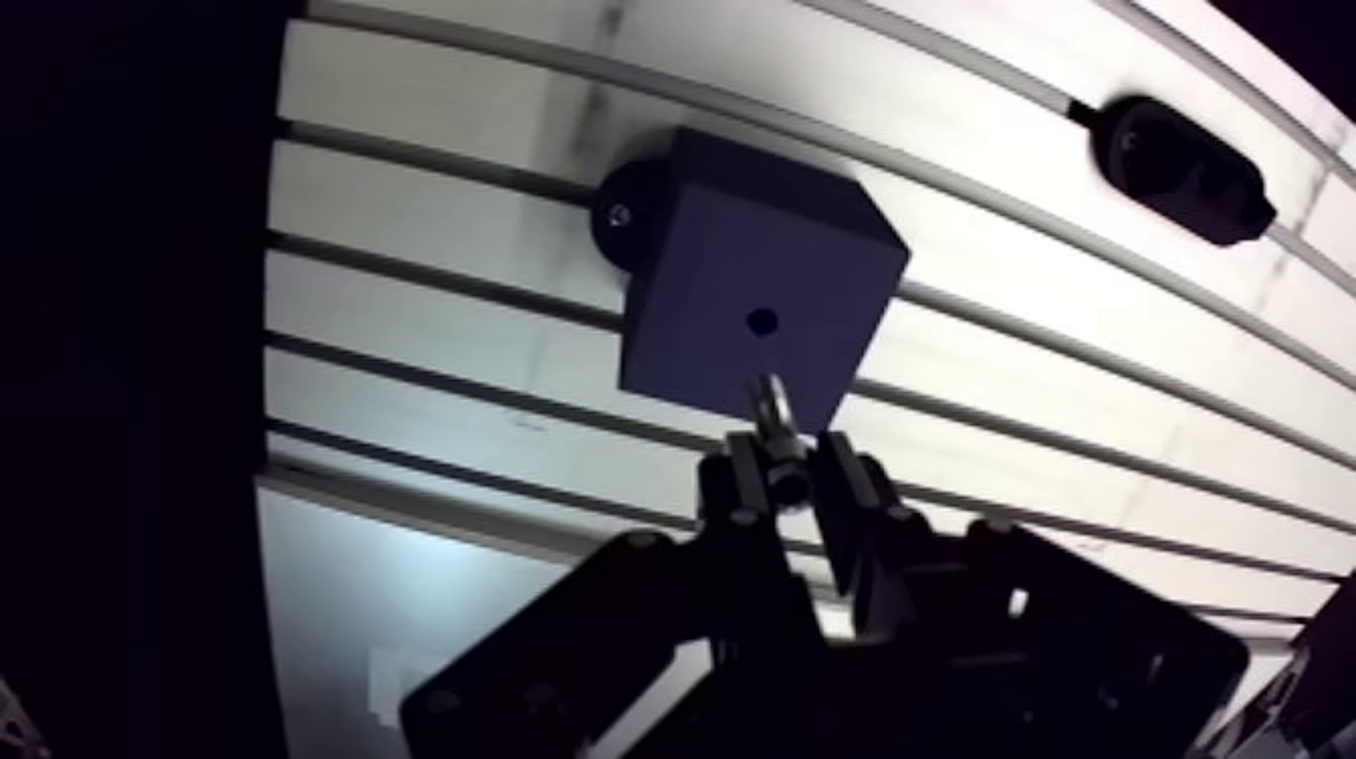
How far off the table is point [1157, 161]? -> 1.8 cm.
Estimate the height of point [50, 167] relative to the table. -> 0.0 cm.
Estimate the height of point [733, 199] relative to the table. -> 7.0 cm.
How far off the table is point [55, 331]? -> 0.0 cm.
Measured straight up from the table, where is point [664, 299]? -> 7.0 cm.
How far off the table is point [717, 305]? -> 7.0 cm.
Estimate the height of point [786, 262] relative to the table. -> 7.0 cm.
